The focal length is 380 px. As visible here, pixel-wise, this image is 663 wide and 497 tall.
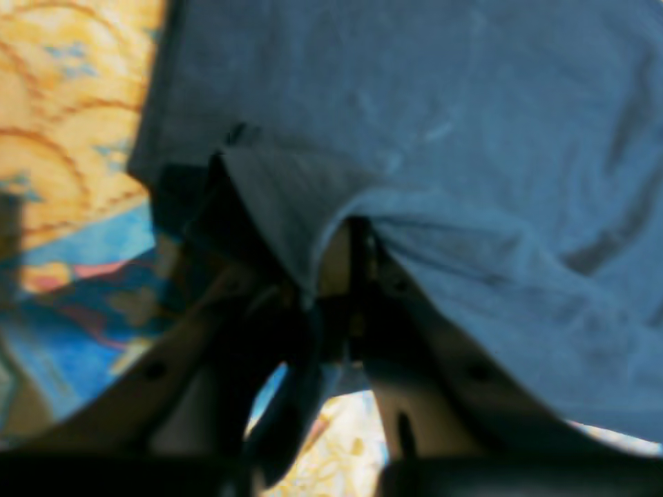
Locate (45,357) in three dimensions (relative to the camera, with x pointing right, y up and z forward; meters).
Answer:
(-0.087, -0.033, 0.112)

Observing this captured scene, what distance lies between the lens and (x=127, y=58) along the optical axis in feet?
0.385

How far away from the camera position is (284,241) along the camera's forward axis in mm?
101

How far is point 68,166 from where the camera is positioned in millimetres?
112

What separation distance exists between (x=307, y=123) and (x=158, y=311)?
8.6cm

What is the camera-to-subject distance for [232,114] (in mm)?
127

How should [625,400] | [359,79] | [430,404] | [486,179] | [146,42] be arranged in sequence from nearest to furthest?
[430,404], [146,42], [359,79], [486,179], [625,400]

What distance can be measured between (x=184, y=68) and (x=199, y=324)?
0.087 meters

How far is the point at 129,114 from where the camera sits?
11.9 centimetres

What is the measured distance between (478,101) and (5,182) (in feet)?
0.593

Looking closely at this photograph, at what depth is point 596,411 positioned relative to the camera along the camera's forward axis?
0.683 feet

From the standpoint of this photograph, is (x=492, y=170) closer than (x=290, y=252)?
No

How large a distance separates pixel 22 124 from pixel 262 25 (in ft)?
0.265

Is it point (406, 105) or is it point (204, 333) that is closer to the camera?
point (204, 333)

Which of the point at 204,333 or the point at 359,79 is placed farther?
the point at 359,79

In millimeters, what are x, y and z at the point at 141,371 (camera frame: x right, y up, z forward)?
(-33, -21, 64)

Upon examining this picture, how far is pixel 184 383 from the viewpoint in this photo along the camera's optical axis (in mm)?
61

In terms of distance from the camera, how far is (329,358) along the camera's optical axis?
0.103m

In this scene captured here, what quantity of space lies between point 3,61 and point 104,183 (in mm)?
41

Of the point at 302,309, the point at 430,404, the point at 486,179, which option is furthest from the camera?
the point at 486,179

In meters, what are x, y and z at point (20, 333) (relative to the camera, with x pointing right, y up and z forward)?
(-0.092, -0.025, 0.108)

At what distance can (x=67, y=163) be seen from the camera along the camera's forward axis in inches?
4.38
